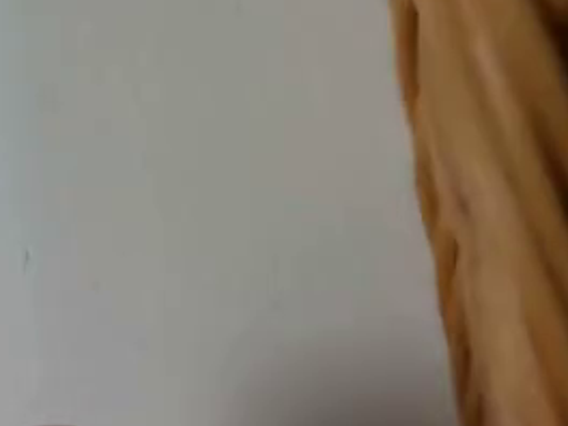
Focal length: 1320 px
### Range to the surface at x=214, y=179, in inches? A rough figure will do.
7 inches

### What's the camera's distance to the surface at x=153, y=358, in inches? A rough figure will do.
6 inches

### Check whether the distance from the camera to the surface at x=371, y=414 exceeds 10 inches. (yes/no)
No

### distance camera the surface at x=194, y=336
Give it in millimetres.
165 millimetres

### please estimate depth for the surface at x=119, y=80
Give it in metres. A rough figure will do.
0.16 metres

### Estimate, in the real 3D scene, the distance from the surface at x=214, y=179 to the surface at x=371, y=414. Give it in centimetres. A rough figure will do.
4 centimetres

